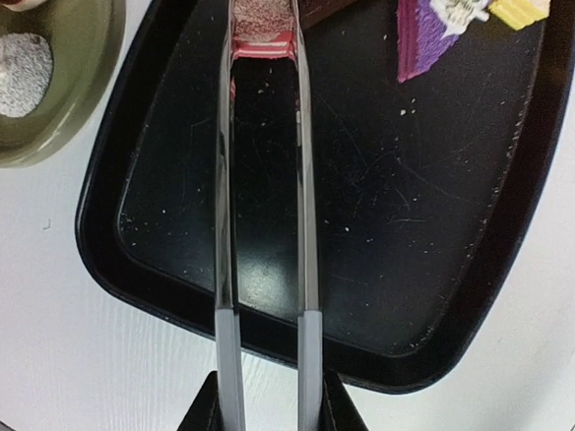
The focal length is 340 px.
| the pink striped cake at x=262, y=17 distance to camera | 10 centimetres |
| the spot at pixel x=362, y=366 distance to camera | 19 centimetres |
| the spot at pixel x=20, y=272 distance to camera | 19 centimetres |
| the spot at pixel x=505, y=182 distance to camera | 18 centimetres |
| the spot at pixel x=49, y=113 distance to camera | 17 centimetres |
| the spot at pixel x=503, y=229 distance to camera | 18 centimetres |
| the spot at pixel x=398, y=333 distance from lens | 20 centimetres |
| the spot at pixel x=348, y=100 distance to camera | 18 centimetres |
